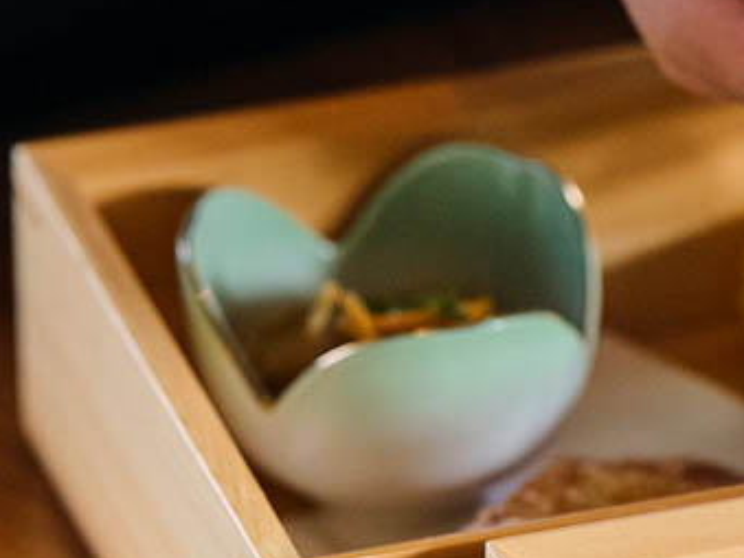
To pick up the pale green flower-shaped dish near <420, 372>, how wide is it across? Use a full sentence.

The pale green flower-shaped dish near <420, 372> has a width of 6.9 centimetres.

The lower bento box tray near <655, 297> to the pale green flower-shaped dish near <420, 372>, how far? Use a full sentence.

Measured in 3D, the distance from the lower bento box tray near <655, 297> to the pale green flower-shaped dish near <420, 372> is 9.1 centimetres.

